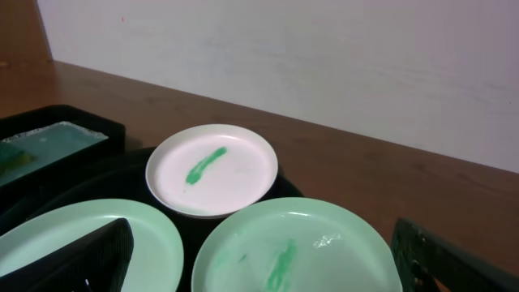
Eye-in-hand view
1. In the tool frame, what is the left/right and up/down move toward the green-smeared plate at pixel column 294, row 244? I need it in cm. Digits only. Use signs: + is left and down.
-4.1, 15.1
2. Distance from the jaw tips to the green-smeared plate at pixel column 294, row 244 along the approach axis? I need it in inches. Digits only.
5.8
